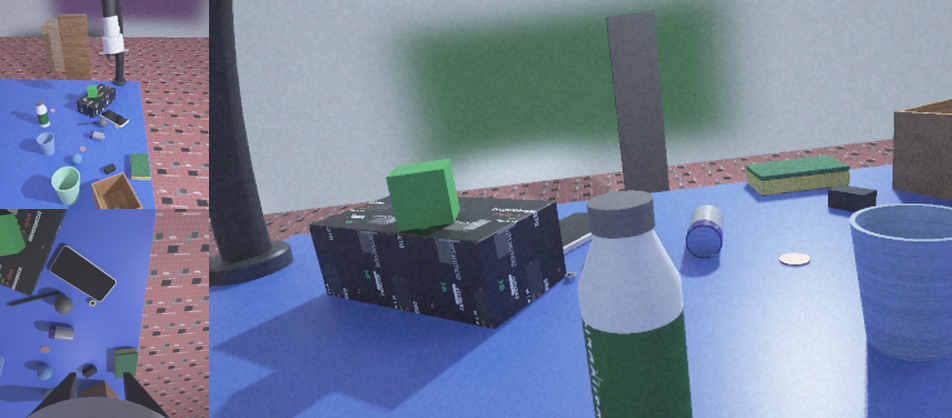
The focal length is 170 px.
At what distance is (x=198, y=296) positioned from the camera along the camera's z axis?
161.8 cm

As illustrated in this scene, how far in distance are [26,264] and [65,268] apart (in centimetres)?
9.2

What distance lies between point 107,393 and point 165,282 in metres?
1.189

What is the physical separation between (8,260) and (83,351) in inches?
12.53

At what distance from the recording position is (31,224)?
264mm

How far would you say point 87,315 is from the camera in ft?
1.474

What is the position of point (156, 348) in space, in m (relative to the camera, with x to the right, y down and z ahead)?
(0.575, 0.385, 1.910)

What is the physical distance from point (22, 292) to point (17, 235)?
0.336ft

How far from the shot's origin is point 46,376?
1.610ft

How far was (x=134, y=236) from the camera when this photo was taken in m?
0.363

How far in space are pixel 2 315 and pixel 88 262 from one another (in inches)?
9.75

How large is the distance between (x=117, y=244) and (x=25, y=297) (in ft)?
0.783

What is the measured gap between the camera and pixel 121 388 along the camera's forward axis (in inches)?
25.00

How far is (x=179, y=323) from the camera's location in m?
1.763

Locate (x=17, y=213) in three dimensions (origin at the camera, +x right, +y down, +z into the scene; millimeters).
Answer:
(-128, -148, 254)

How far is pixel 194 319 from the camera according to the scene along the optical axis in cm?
176.1

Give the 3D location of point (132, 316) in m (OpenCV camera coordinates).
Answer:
(0.076, 0.009, 0.471)

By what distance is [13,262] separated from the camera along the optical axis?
289mm
